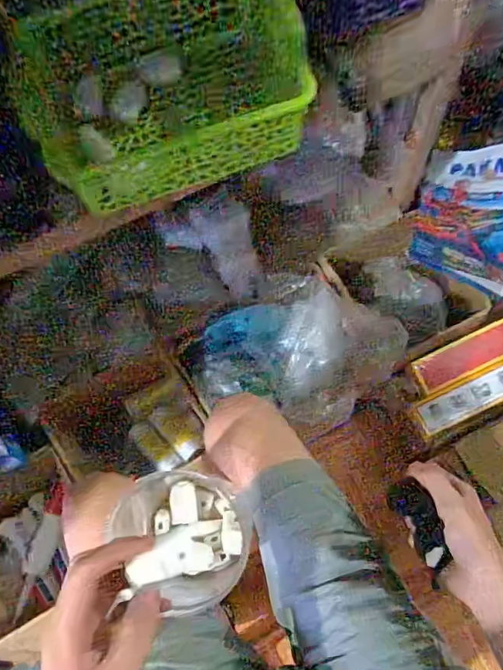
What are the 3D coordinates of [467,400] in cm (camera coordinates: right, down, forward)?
(42.4, 13.2, 90.6)

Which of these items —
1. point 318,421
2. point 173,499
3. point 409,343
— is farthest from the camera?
point 409,343

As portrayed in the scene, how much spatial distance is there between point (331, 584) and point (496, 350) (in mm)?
667

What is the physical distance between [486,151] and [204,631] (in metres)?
0.984

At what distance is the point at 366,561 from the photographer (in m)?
0.436

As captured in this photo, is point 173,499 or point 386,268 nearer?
point 173,499

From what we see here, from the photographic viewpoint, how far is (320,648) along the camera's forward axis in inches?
16.61

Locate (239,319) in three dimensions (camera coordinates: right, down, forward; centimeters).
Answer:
(-1.9, -1.8, 92.5)

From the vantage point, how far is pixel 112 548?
294 millimetres

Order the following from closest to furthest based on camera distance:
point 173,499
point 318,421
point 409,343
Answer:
point 173,499
point 318,421
point 409,343

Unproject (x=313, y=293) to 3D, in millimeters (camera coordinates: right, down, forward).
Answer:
(121, -67, 941)

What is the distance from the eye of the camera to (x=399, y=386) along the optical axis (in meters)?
0.934

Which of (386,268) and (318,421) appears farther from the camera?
(386,268)

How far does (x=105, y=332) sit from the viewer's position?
2.954 feet

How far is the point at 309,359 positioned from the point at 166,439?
0.320 metres

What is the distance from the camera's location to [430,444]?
88.6 cm

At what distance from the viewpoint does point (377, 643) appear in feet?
1.314

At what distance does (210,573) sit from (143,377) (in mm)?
494

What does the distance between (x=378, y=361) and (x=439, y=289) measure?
17.6cm

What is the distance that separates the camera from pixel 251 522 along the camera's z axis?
49.4cm

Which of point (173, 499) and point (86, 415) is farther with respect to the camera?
point (86, 415)

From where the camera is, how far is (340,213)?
3.114 ft

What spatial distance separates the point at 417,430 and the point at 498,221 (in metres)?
0.424
